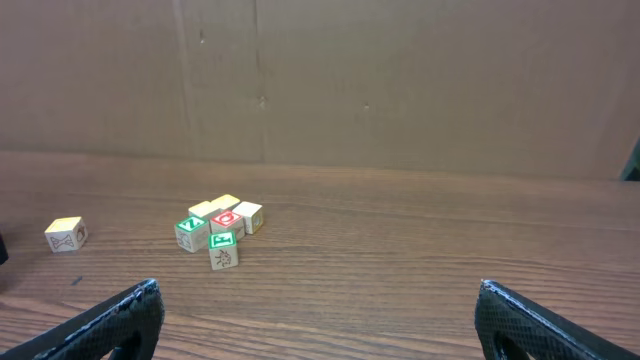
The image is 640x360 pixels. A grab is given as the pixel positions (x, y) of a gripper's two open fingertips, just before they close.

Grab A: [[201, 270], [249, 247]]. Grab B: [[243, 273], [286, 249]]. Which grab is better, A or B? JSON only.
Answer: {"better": "A", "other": "misses"}

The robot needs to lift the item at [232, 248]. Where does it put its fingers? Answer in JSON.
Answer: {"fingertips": [[201, 260], [245, 250]]}

